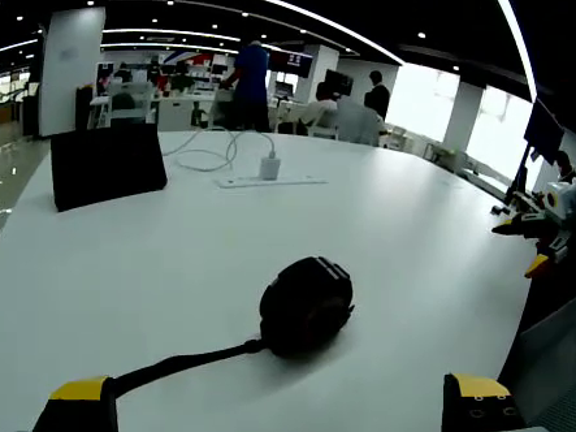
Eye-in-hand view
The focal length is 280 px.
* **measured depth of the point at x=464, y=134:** 463.2 centimeters
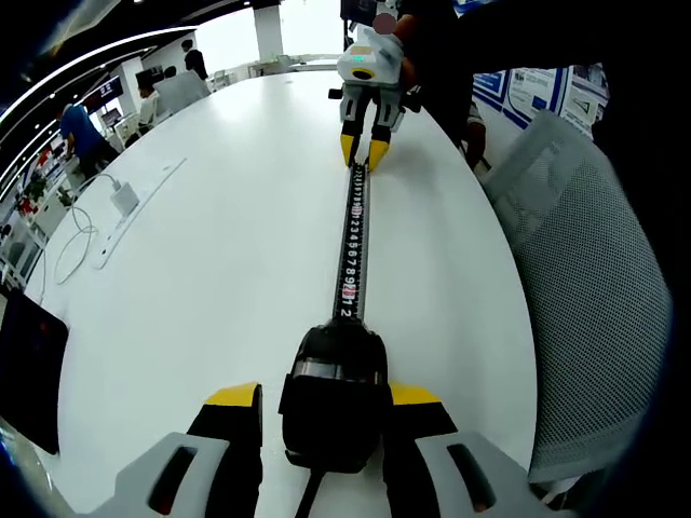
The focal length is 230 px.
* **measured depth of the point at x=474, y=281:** 20.8 centimeters
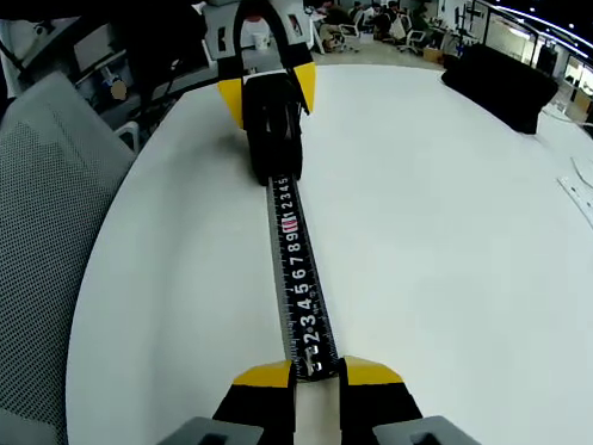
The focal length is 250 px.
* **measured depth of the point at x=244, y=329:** 13.8 centimeters
